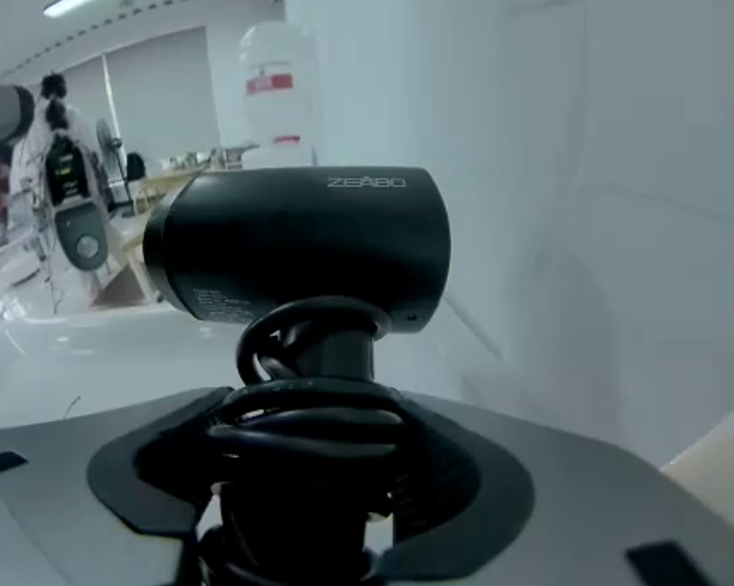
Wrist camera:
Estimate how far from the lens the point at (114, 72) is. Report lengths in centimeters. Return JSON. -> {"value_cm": 215.1}
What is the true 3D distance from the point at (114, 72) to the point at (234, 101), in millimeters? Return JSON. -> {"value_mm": 2511}
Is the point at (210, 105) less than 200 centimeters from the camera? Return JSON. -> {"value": false}
